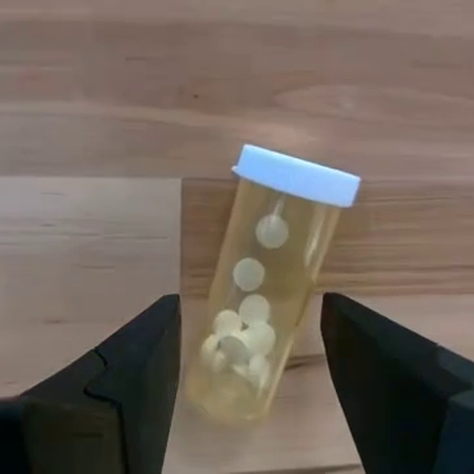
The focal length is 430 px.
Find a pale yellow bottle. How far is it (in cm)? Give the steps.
Location: (295, 192)
Edge pixels: (221, 420), (301, 160)
Apparent size = √((301 − 221)² + (420 − 160)²) = 272 px
True size ≈ 6.9 cm
Depth = focal length × true size ÷ apparent size = 430 × 6.9 ÷ 272 = 10.9 cm
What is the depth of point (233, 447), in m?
0.13
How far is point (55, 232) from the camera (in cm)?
10.7
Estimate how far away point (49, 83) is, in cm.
9.9
